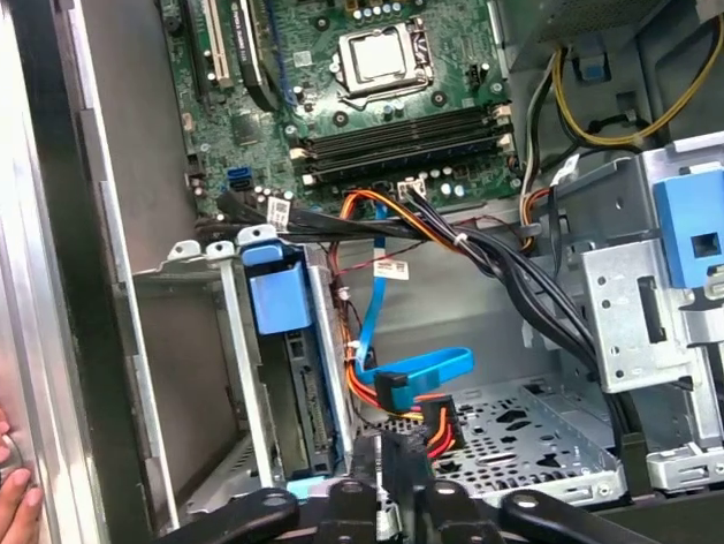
far object the disk at pixel (294, 400) vs the spot at (513, 334): the spot at (513, 334)
lens-to-spot at (145, 84) distance: 30.6 cm
the spot at (658, 398) vs the spot at (218, 375) nearer camera: the spot at (658, 398)
z offset the spot at (558, 31) from the blue latch at pixel (276, 294): 9.6 cm
the spot at (594, 388) distance to camera: 29.2 cm
the spot at (221, 145) camera depth: 34.5 cm
